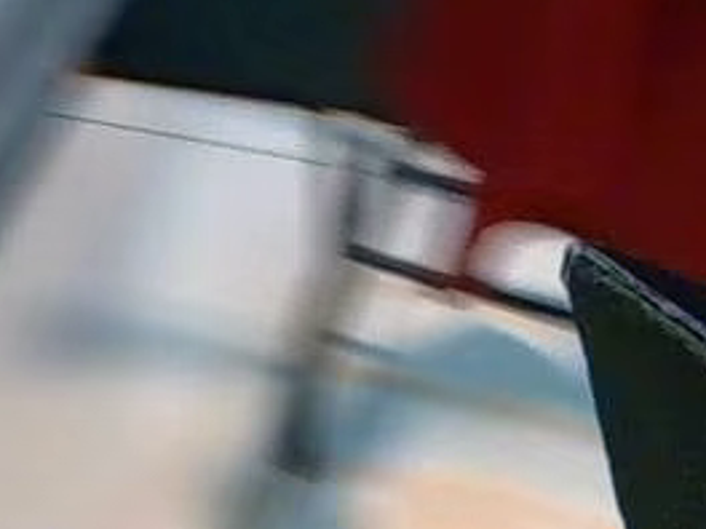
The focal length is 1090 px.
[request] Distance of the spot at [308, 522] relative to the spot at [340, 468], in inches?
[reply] 2.2 inches
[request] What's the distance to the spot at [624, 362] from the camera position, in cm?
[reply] 10.6 centimetres
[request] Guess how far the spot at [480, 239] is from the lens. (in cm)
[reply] 61.9 centimetres
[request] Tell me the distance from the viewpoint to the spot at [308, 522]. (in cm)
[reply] 95.2 centimetres
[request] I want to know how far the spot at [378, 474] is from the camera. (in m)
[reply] 0.980 metres
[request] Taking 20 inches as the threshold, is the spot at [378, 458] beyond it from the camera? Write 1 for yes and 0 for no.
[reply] 1
